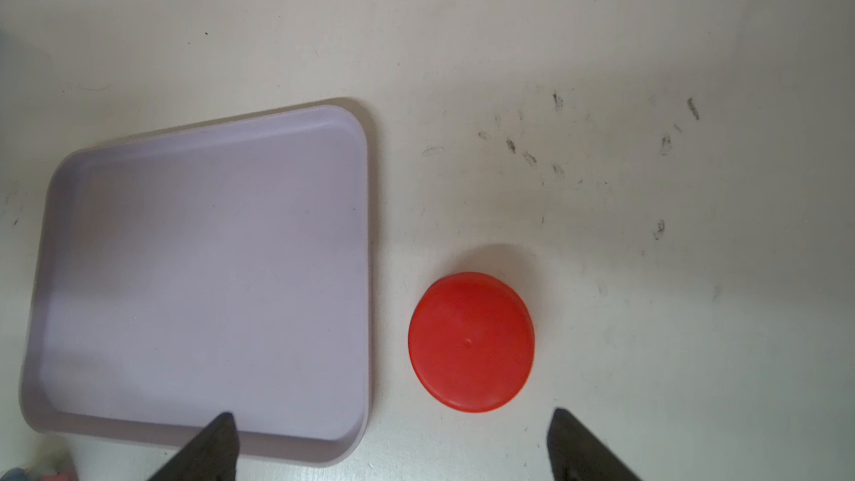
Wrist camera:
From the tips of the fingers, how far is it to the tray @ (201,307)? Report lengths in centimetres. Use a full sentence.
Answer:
The straight-line distance between the gripper tips and the tray @ (201,307) is 21.3 centimetres.
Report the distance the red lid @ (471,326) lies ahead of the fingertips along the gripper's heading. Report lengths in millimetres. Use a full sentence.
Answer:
Looking down the gripper's axis, the fingertips are behind the red lid @ (471,326) by 78 millimetres.
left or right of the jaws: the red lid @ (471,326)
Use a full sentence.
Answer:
To grasp the red lid @ (471,326), the jaws have to slide right.
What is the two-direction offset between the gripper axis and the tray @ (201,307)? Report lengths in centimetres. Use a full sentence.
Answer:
The in-plane displacement from the gripper axis to the tray @ (201,307) amounts to 14.1 centimetres to the left and 6.8 centimetres down.
